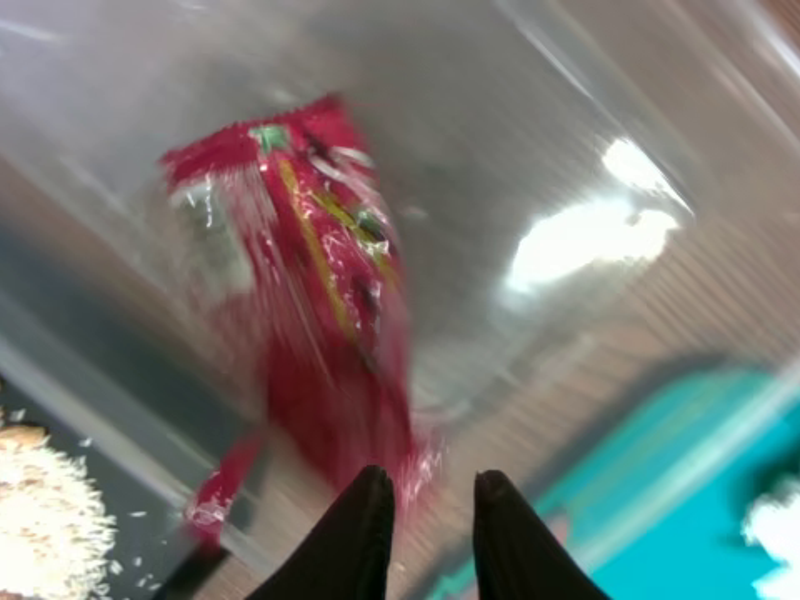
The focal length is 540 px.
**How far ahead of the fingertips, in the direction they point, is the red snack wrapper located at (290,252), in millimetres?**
The axial distance from the jaws to the red snack wrapper located at (290,252) is 122 mm.

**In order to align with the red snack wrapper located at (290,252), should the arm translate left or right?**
From the hand's current position, the red snack wrapper located at (290,252) is to the left.

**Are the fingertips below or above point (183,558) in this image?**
In the image, the fingertips are above point (183,558).

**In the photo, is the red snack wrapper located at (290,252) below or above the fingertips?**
The red snack wrapper located at (290,252) appears above the fingertips in the photo.

